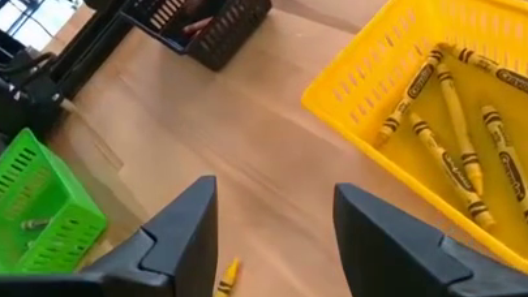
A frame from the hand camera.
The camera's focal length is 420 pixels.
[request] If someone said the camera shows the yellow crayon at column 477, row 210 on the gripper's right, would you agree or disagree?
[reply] agree
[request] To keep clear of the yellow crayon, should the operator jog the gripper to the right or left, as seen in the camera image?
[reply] left
